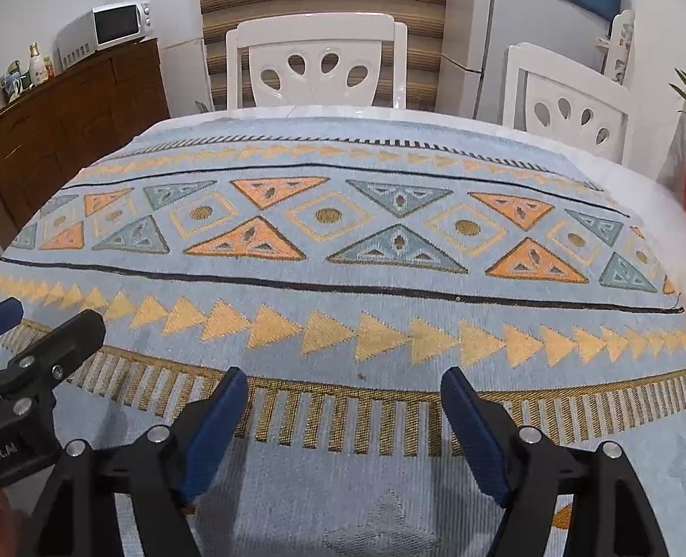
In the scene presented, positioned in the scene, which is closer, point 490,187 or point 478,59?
point 490,187

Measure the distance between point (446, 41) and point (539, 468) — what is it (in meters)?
1.55

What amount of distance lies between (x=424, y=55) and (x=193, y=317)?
1701 mm

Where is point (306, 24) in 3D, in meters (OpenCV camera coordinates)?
(-0.071, -0.505, 0.468)

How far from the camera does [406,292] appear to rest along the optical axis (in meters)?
0.17

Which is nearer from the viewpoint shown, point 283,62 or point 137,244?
point 137,244

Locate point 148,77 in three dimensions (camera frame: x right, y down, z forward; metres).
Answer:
(-0.999, -1.053, 1.144)

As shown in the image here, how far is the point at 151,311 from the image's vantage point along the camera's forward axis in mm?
163

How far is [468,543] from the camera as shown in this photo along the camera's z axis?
0.08 m

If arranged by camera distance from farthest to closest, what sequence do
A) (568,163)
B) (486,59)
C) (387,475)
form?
1. (486,59)
2. (568,163)
3. (387,475)

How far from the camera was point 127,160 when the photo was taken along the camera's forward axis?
31.0 cm

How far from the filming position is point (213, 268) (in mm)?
187

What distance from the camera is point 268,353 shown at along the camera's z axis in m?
0.15

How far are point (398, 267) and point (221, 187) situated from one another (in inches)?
6.51

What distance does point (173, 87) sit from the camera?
144.6cm

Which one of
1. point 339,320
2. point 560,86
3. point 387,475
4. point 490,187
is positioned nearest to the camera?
point 387,475

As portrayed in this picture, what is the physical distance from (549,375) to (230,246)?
0.683 ft

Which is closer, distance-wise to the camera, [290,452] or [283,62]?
[290,452]

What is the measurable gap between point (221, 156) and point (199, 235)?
0.12 meters

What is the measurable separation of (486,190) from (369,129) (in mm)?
181

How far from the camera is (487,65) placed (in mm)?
782

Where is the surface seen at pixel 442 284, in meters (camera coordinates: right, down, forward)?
(0.058, 0.003, 0.178)

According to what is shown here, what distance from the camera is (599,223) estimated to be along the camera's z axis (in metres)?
0.23
